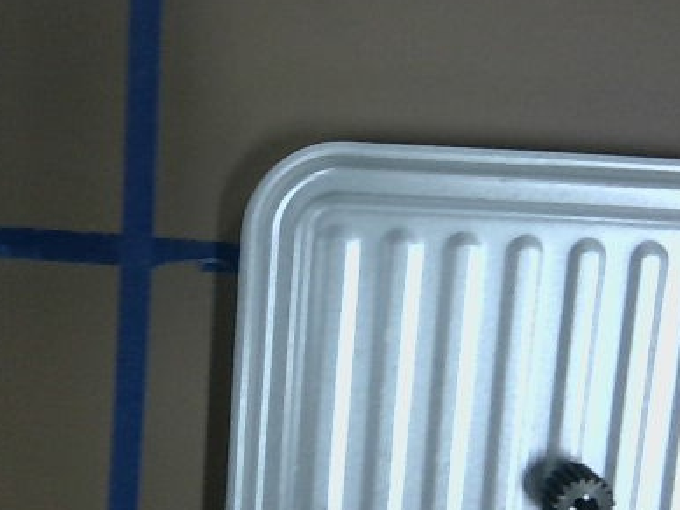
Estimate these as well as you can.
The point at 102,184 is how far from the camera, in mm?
254 mm.

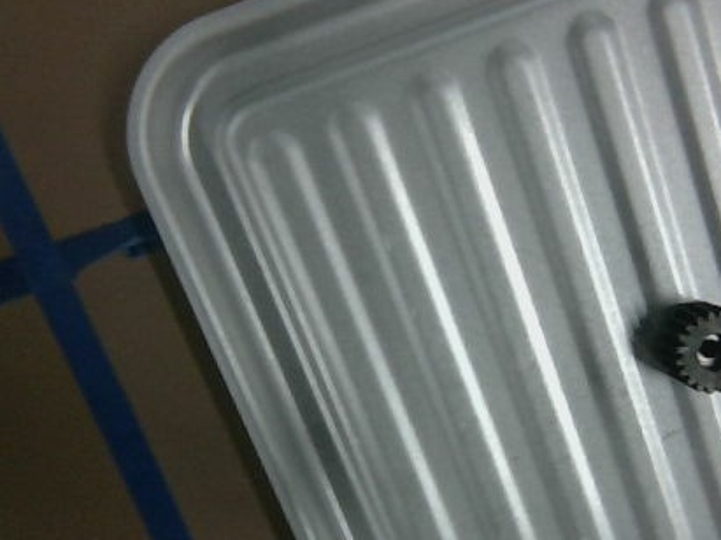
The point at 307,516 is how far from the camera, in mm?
210 mm.

